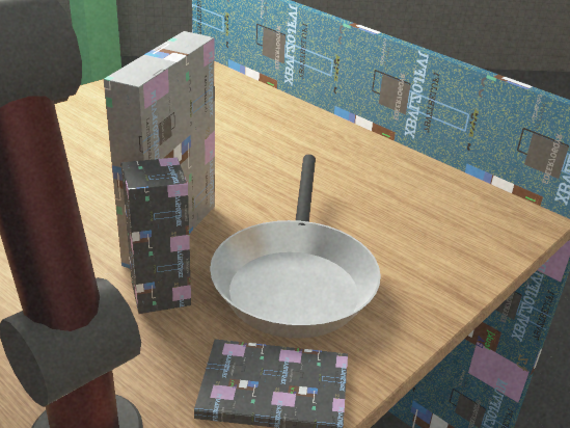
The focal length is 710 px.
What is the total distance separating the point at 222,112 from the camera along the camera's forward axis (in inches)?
59.30

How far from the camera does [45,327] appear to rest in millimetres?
641

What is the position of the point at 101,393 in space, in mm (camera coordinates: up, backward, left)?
(-175, -701, 179)

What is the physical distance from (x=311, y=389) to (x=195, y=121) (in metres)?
0.435

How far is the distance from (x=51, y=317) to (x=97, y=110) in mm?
909

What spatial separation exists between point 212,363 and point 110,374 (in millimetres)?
187

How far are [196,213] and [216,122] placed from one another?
0.380 meters

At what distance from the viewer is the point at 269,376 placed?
86.1cm

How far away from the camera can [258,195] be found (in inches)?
48.73

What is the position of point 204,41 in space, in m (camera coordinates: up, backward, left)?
(0.247, -1.027, 0.115)

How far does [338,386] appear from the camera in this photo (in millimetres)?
851

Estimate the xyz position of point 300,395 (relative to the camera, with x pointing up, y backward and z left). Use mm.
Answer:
(-216, -838, -19)

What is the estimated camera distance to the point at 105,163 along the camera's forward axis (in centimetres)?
130.0

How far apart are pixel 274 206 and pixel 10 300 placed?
44.2cm

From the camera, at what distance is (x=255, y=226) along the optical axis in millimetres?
1079

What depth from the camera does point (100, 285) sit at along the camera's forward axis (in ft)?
2.266

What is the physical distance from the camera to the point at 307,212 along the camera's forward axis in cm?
111.7
